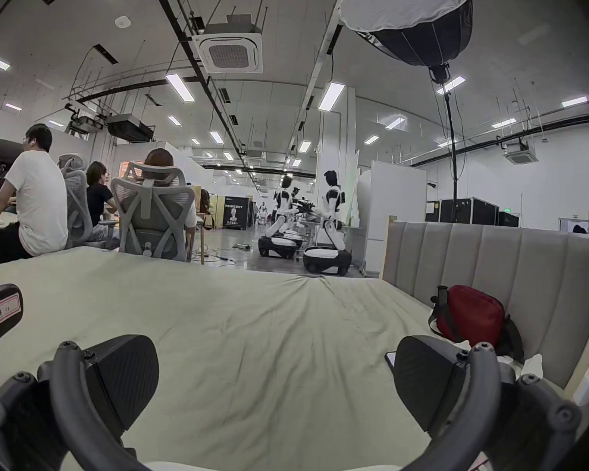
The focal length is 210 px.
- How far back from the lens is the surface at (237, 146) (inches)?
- 304.2 inches.
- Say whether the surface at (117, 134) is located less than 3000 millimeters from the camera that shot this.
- No
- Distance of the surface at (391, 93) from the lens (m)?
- The surface at (391, 93) sits about 5.233 meters away.
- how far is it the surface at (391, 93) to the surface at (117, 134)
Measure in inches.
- Roughly 351.1 inches.
